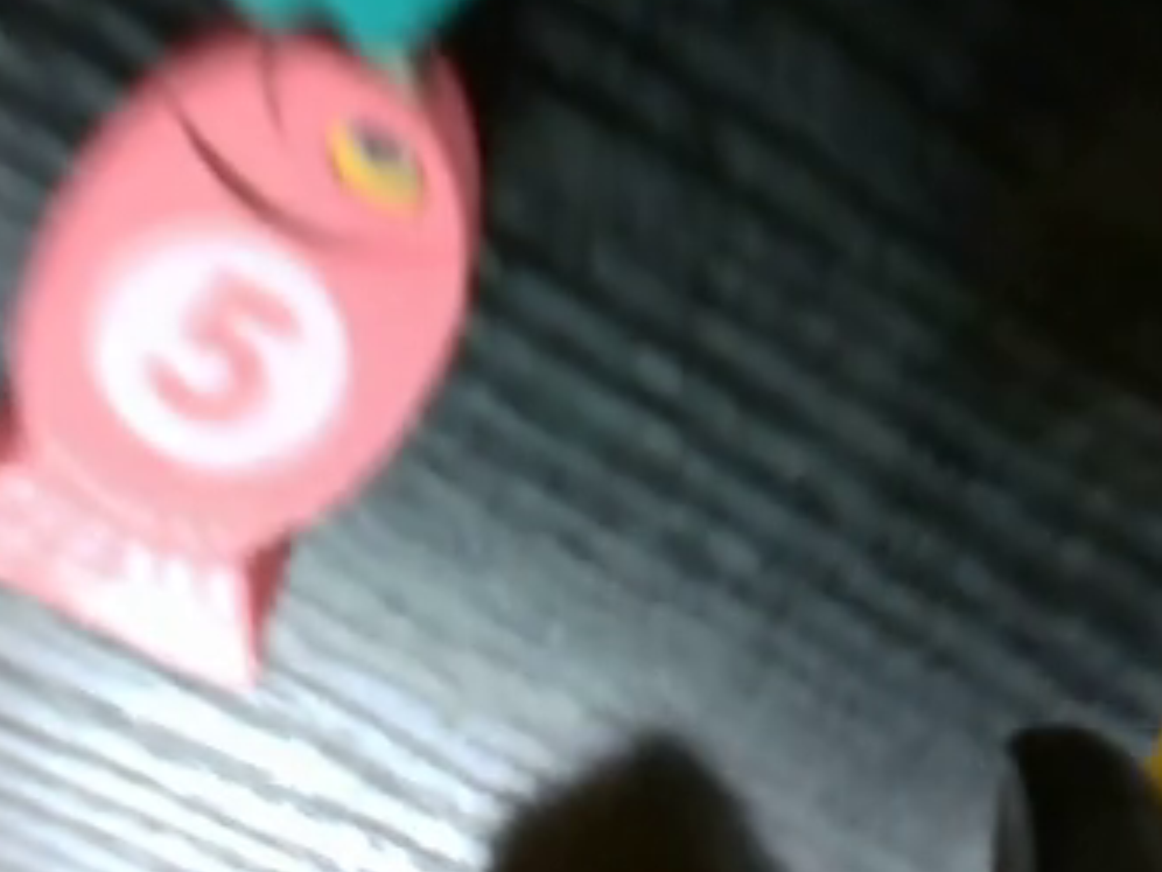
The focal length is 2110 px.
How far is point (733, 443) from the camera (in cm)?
14.2
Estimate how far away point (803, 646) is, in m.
0.150
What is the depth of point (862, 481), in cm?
14.4
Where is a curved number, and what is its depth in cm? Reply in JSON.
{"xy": [218, 348], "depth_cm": 12.2}
